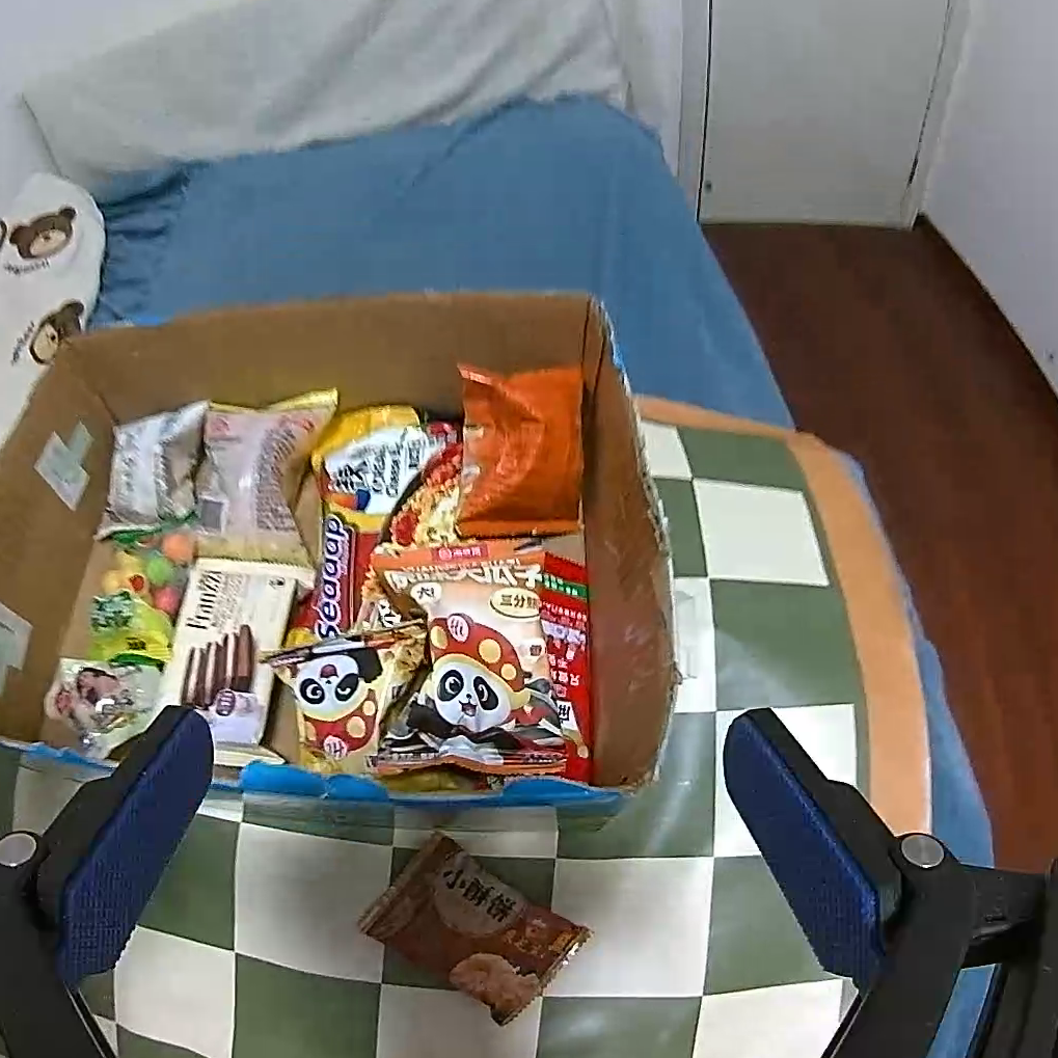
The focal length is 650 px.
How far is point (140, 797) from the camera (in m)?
0.078
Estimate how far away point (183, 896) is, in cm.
26.4
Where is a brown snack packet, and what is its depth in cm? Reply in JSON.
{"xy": [477, 928], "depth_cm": 24.6}
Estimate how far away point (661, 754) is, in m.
0.191
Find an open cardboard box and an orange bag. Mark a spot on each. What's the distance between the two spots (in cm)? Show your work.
Open cardboard box: pixel (638, 554), depth ~ 25.7 cm
Orange bag: pixel (523, 451), depth ~ 31.2 cm
Difference across the image ~ 6.4 cm
Depth difference = 31.2 - 25.7 = 5.5 cm
Straight-line distance = sqrt(difference across the image**2 + depth difference**2) = sqrt(6.4**2 + 5.5**2) = 8.4 cm
